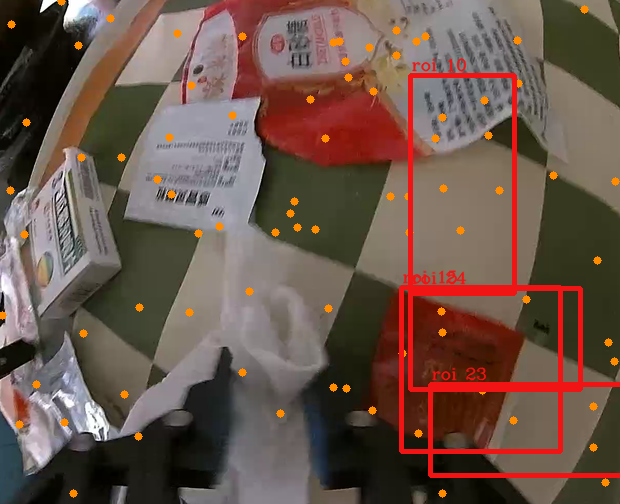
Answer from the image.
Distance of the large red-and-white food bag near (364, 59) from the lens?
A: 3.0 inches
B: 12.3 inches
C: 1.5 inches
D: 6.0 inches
D

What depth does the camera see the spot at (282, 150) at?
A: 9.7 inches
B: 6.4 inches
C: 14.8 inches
B

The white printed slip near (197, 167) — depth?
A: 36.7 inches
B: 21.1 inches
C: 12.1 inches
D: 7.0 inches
D

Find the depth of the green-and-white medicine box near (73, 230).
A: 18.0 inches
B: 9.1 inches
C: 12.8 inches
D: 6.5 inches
D

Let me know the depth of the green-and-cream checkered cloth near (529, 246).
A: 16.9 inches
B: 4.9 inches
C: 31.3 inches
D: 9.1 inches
B

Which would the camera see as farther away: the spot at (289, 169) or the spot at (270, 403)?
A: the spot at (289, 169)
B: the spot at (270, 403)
A

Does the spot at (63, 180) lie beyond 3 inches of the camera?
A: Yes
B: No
A

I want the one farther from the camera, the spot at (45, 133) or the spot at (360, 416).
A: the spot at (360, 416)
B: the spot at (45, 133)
B

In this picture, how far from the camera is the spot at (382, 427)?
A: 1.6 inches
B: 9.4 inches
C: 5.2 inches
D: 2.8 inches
D

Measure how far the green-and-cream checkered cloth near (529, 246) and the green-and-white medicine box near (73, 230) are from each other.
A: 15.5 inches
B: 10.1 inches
B

